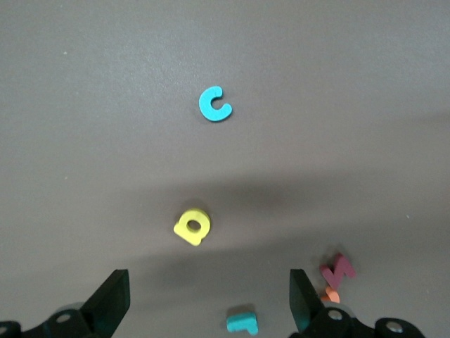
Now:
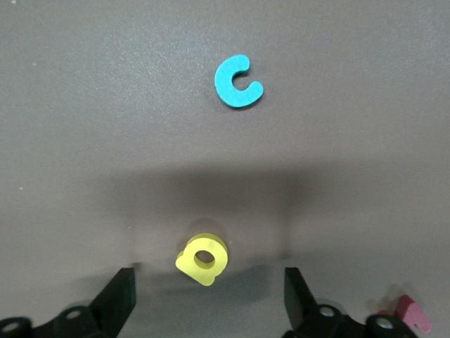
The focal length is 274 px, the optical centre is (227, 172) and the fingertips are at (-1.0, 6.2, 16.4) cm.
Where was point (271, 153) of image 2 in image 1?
[239, 151]
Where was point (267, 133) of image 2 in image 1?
[236, 138]
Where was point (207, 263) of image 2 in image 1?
[195, 229]
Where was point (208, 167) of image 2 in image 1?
[196, 162]
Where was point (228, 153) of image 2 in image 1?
[209, 152]
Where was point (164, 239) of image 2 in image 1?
[165, 212]
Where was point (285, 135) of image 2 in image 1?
[249, 139]
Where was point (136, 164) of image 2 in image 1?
[146, 160]
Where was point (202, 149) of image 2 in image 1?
[191, 149]
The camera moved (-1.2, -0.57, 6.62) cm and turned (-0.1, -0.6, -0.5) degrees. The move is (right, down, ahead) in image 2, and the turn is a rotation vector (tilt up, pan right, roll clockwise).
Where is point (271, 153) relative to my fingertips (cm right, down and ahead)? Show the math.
Same point in image 1: (239, 151)
Lens distortion: small
Without the rotation = (239, 151) rotated by (0.1, 0.6, 0.5) degrees = (242, 151)
Shift in x = 242 - 271 = -29 px
Pixels from centre = 242 - 227 = 15 px
Depth = (focal length * move right - pixels from centre * move ahead) / shift = (274 * (-1.2) - 15 * 6.62) / (-29) = (-328.8 - 99.3) / (-29) = -428.1 / (-29) = 14.8 cm
Right of the camera = (x - centre x) * depth / focal length = (271 - 227) * 14.8 / 274 = 2.4 cm
Down from the camera = (y - centre y) * depth / focal length = (153 - 172) * 14.8 / 274 = -1.0 cm
From the fingertips = (right, down, depth) - fingertips = (2.4, -1.0, 14.8) - (-1.0, 6.2, 16.4) = (3.4, -7.2, -1.6) cm
If I closed now, would that point be between the fingertips? no
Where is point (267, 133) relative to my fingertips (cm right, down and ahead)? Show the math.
Same point in image 1: (236, 138)
Lens distortion: small
Without the rotation = (236, 138) rotated by (0.1, 0.6, 0.5) degrees = (239, 138)
Shift in x = 239 - 267 = -28 px
Pixels from centre = 239 - 227 = 12 px
Depth = (focal length * move right - pixels from centre * move ahead) / shift = (274 * (-1.2) - 12 * 6.62) / (-28) = (-328.8 - 79.44) / (-28) = -408.24 / (-28) = 14.6 cm
Right of the camera = (x - centre x) * depth / focal length = (267 - 227) * 14.6 / 274 = 2.1 cm
Down from the camera = (y - centre y) * depth / focal length = (133 - 172) * 14.6 / 274 = -2.1 cm
From the fingertips = (right, down, depth) - fingertips = (2.1, -2.1, 14.6) - (-1.0, 6.2, 16.4) = (3.1, -8.3, -1.8) cm
If I closed now, would that point be between the fingertips? no
